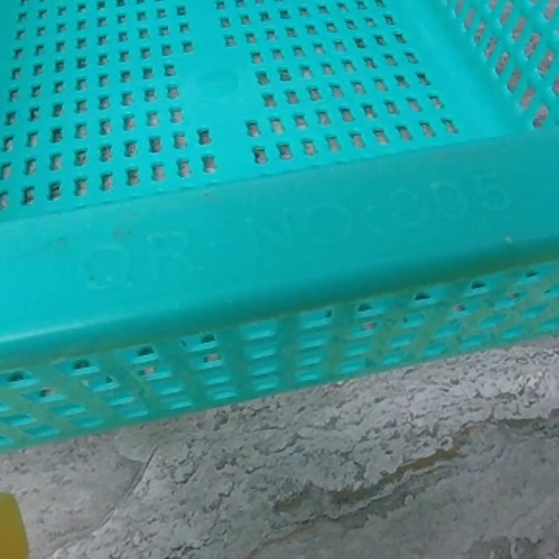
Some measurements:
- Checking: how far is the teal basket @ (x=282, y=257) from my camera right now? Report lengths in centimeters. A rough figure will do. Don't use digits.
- eight centimetres
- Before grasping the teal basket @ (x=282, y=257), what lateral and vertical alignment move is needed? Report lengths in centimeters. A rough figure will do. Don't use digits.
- left one centimetre; up four centimetres
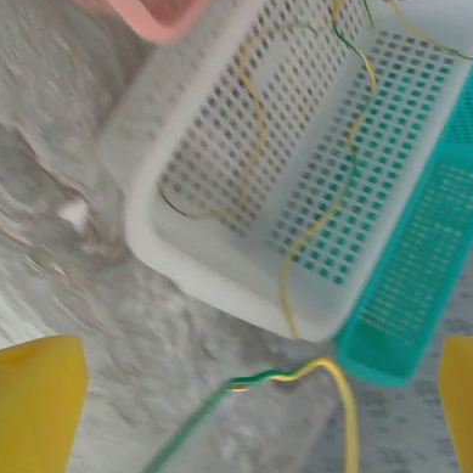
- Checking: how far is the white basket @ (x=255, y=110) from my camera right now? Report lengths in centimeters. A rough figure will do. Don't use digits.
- thirty-nine centimetres
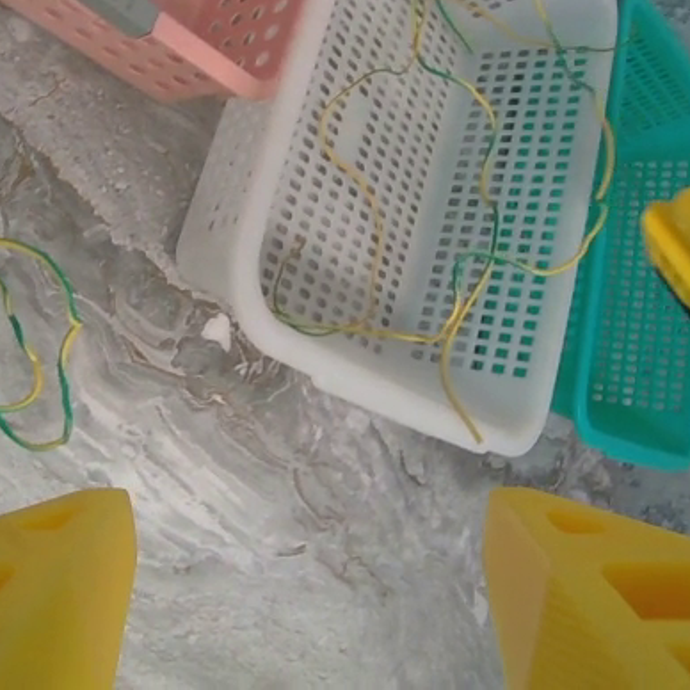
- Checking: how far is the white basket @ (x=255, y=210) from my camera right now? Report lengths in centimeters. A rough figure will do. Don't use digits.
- twenty-seven centimetres
